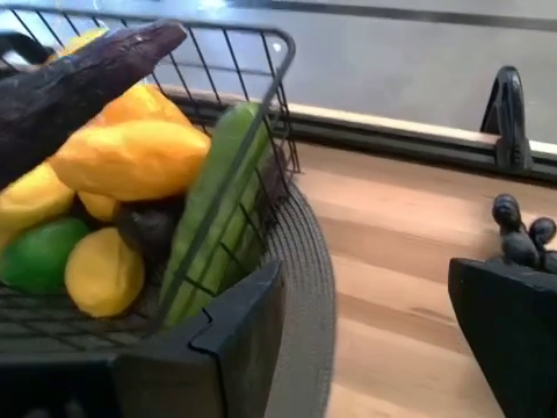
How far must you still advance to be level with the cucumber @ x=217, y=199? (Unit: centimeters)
8 centimeters
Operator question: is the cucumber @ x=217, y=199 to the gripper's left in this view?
yes
